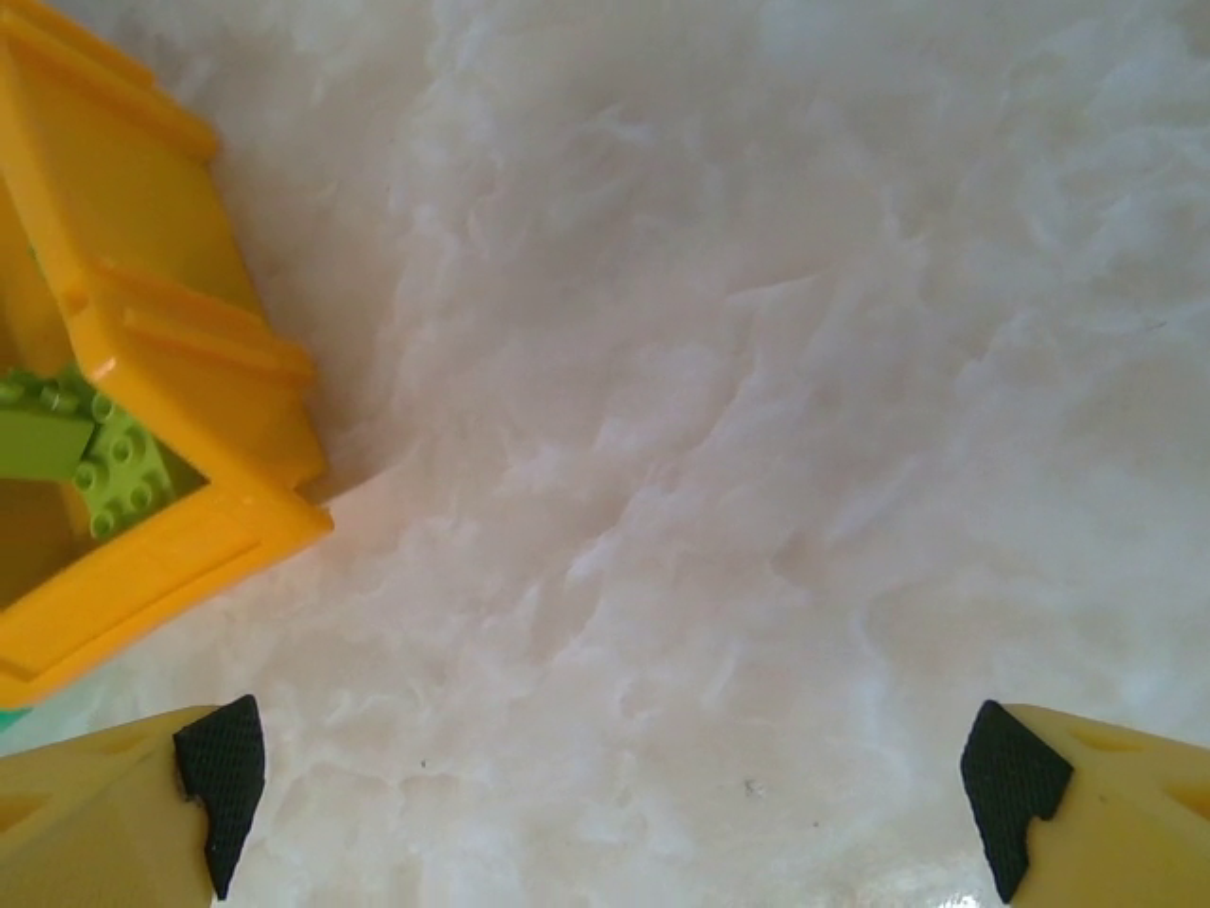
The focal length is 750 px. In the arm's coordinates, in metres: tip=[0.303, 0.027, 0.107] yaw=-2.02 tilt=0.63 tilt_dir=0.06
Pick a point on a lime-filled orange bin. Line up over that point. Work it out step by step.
Lime-filled orange bin: at (127, 292)
Where the gripper would land: (739, 638)
Offset right in the picture ~ -0.125 m
Offset up in the picture ~ 0.080 m
Picture right, in the arm's axes = (cos(yaw), sin(yaw)) = (cos(-2.02), sin(-2.02)) = (-0.434, -0.901)
Picture up, in the arm's axes = (-sin(yaw), cos(yaw)) = (0.901, -0.434)
Move = offset right * picture right + offset up * picture up = -0.125 * (-0.434, -0.901) + 0.080 * (0.901, -0.434) = (0.126, 0.078) m
Target = tip + move = (0.303, 0.027) + (0.126, 0.078) = (0.429, 0.105) m
Length of the move = sqrt(0.126**2 + 0.078**2) = 0.148 m
Already lined up (within 0.02 m)? 0.148 >= 0.02, so no
